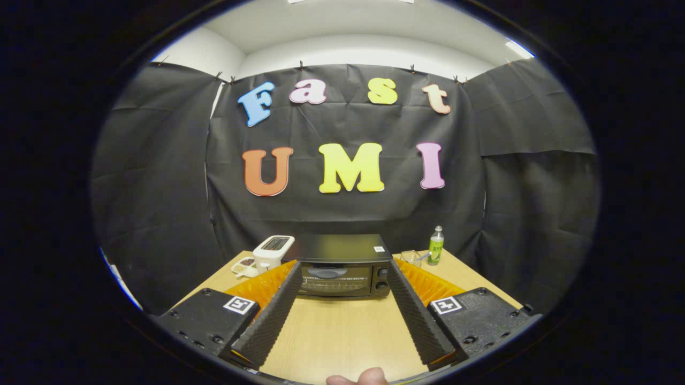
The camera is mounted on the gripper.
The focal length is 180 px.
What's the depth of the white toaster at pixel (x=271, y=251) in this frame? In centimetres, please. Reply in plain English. The range from the camera to the white toaster at pixel (x=271, y=251) is 51.0cm.
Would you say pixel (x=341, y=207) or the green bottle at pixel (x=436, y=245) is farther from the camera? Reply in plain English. Between pixel (x=341, y=207) and the green bottle at pixel (x=436, y=245), the one lying at greater depth is pixel (x=341, y=207).
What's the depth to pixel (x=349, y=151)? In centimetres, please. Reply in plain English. Measured from the camera, pixel (x=349, y=151) is 87.7cm away.
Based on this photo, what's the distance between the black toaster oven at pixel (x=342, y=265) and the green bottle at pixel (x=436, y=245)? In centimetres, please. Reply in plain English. A straight line from the black toaster oven at pixel (x=342, y=265) to the green bottle at pixel (x=436, y=245) would be 41.1cm long.
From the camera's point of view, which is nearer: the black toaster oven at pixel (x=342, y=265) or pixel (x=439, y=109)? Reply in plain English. The black toaster oven at pixel (x=342, y=265) and pixel (x=439, y=109) differ in depth, and the closer of them is the black toaster oven at pixel (x=342, y=265).
